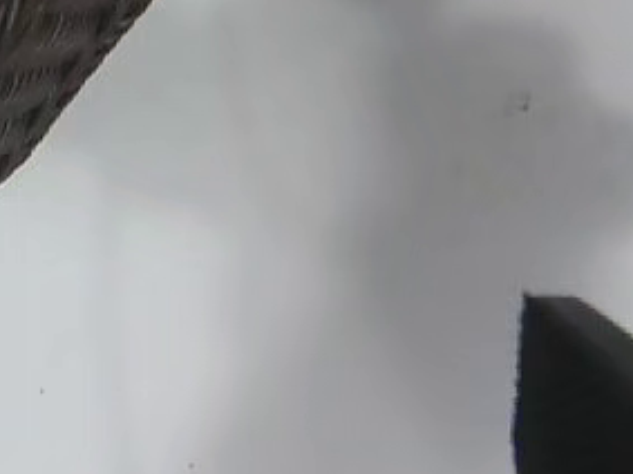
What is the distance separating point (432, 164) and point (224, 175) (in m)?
0.06

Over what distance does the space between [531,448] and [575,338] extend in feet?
0.06

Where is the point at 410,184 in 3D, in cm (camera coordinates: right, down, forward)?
(2.5, -1.4, 31.4)

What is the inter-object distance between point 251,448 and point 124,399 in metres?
0.04

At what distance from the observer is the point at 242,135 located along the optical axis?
0.34 meters

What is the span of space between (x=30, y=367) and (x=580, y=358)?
0.28 m

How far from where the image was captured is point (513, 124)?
0.998 ft

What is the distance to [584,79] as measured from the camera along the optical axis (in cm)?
29.7

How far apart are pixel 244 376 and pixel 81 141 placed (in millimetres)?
92

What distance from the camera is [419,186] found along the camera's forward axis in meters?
0.31

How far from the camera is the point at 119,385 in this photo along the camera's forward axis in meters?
0.35

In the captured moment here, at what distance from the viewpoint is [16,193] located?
36.9cm

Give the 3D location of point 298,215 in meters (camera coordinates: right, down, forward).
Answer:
(-0.005, -0.006, 0.327)

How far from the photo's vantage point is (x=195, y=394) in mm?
339

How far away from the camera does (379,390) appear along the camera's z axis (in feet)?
1.04

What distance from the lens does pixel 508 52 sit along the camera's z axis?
305mm

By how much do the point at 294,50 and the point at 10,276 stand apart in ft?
0.40

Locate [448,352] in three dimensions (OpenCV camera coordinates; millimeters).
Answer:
(33, 29, 307)
